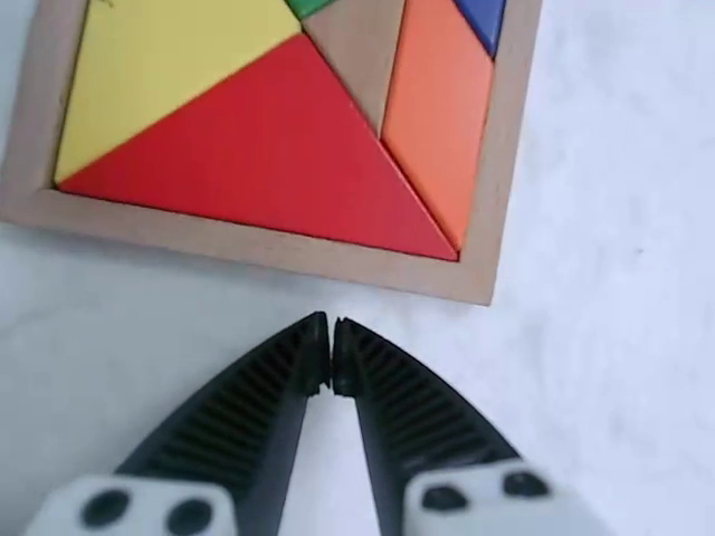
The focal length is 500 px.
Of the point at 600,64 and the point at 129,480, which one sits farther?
the point at 600,64

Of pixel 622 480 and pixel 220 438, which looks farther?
pixel 622 480

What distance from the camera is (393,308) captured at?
0.129 m

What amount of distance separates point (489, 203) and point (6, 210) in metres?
0.116

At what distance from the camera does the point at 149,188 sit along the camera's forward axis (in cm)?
12.0

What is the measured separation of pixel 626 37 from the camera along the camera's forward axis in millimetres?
136

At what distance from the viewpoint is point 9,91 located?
0.402 ft

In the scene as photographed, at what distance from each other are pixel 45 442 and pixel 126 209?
0.059 m

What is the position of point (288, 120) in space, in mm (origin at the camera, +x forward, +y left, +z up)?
(122, 20, 36)

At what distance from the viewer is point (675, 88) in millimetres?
136

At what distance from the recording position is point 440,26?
124 millimetres

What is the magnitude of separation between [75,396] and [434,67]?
0.387 ft

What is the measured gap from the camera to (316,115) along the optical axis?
123 millimetres

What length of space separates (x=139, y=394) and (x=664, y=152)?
14.9 centimetres

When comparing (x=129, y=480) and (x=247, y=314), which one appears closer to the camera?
(x=129, y=480)

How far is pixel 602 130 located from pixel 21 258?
150 mm

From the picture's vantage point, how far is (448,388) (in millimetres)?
102

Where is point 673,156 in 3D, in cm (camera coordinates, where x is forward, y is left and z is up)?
(13.5, -8.1, 3.0)

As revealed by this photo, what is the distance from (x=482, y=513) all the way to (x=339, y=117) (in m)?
0.091

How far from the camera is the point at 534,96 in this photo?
133mm

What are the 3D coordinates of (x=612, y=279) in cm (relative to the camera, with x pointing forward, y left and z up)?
(13.3, -6.4, -0.3)
